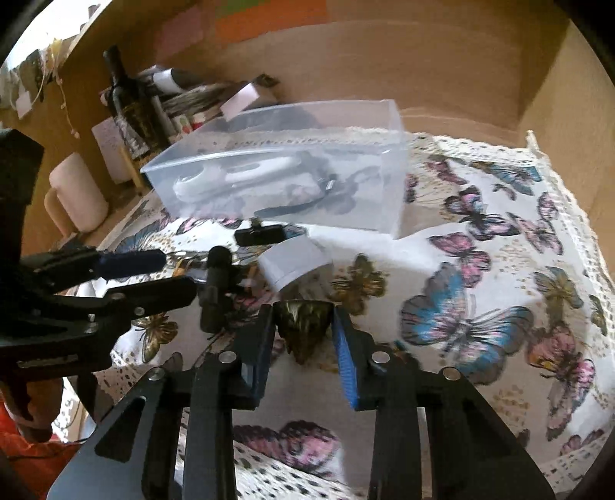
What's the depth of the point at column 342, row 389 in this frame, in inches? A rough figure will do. about 4 in
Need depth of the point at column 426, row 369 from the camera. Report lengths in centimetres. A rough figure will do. about 11 cm
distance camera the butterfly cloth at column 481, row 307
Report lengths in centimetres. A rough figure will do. about 12 cm
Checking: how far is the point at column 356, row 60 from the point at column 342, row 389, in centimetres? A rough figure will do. about 42 cm
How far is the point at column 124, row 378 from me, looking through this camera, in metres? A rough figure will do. about 0.12 m
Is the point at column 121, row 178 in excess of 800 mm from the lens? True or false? false
